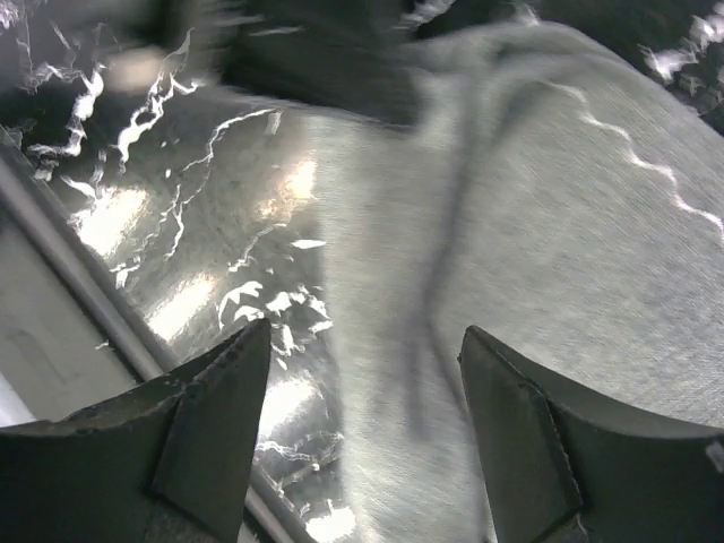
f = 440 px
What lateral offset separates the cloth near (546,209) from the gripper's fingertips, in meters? Right 0.077 m
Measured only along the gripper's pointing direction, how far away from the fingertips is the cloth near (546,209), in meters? Approximately 0.057 m
